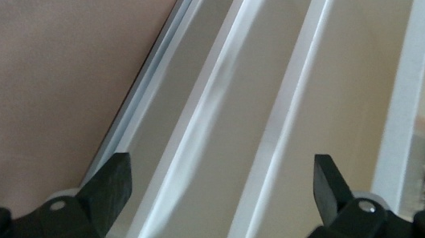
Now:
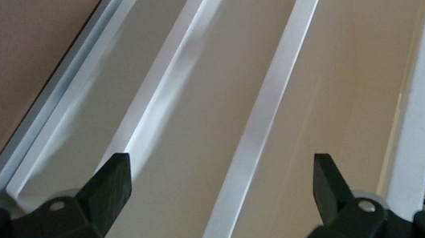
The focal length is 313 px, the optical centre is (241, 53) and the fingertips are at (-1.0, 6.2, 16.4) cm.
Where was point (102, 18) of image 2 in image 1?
[155, 58]
